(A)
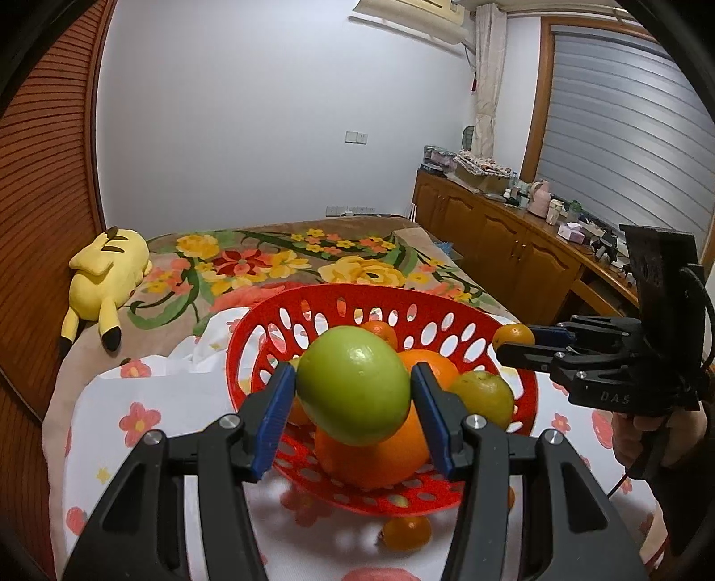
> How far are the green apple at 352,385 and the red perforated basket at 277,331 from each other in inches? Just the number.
6.5
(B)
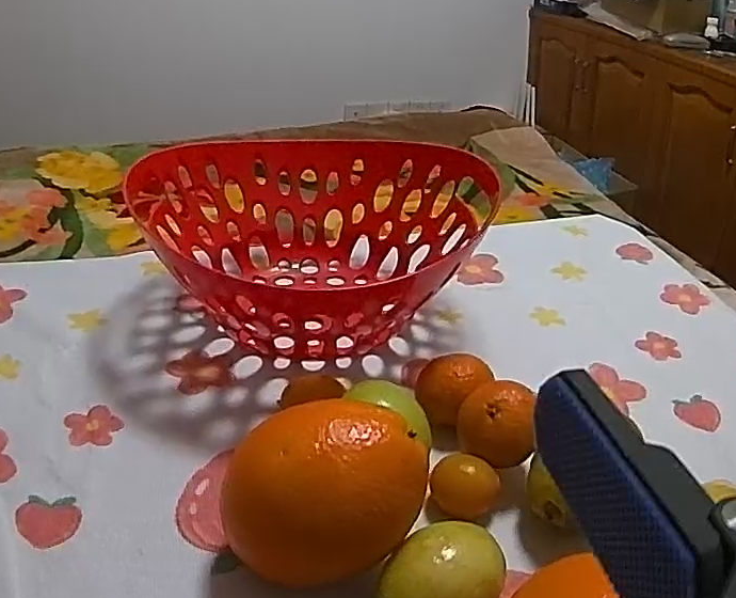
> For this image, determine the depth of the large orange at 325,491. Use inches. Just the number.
9.5
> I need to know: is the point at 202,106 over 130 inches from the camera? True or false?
false
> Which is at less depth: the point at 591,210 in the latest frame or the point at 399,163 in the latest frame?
point at 399,163 in the latest frame
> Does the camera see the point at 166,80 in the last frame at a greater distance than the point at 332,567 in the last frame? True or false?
true
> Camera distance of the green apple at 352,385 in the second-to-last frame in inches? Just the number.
4.0
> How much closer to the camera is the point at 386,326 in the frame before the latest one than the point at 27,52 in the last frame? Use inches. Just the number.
63.9
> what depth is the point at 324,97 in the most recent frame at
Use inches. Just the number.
90.9
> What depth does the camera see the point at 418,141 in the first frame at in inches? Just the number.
76.9
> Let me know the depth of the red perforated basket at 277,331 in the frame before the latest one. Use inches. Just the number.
9.8
